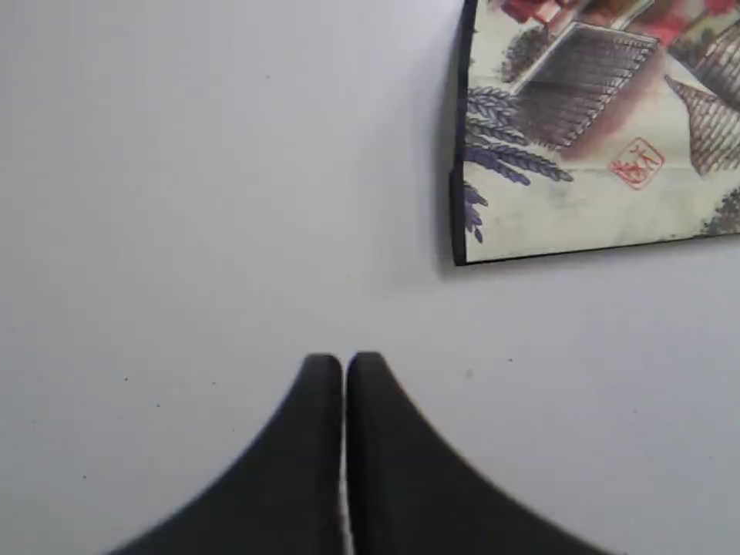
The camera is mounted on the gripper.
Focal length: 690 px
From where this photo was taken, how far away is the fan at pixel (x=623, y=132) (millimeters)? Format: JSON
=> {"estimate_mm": 231}
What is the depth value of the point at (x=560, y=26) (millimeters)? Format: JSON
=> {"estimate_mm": 231}
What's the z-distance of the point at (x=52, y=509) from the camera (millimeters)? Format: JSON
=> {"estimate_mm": 241}
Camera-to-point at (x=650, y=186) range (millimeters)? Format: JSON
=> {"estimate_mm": 234}
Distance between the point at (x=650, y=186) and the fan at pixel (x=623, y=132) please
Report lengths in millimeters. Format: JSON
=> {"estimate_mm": 20}
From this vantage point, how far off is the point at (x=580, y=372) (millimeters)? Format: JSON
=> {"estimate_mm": 249}
